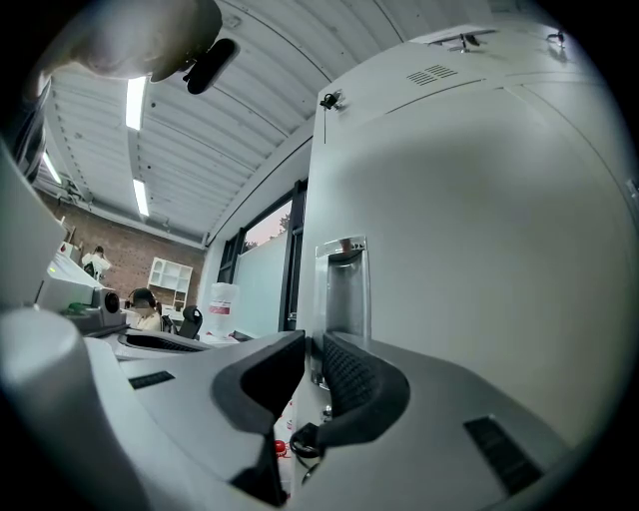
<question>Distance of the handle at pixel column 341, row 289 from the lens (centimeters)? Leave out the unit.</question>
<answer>11.6</answer>
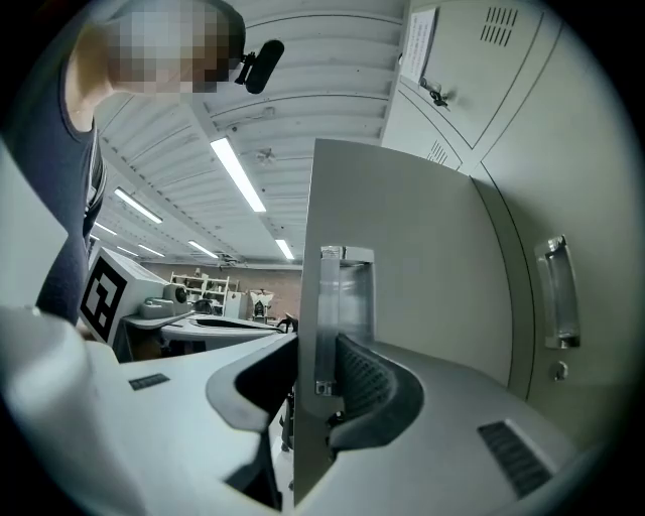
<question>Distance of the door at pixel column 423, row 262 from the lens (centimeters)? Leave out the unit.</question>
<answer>10.7</answer>
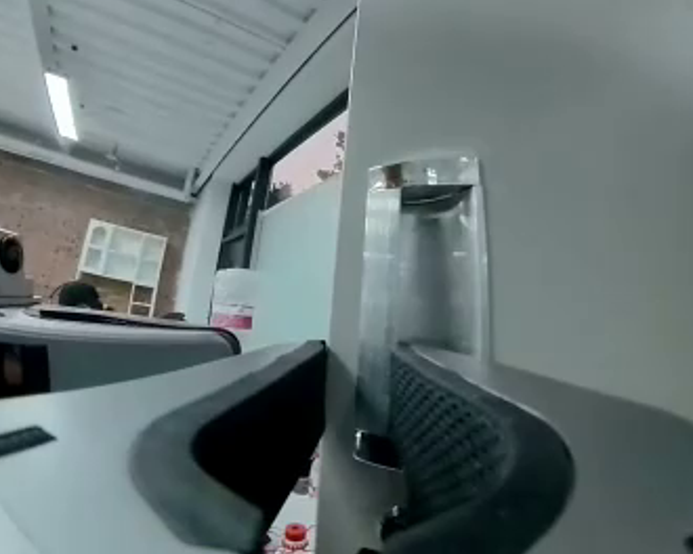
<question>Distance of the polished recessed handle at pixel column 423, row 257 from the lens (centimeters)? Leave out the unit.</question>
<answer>11.2</answer>
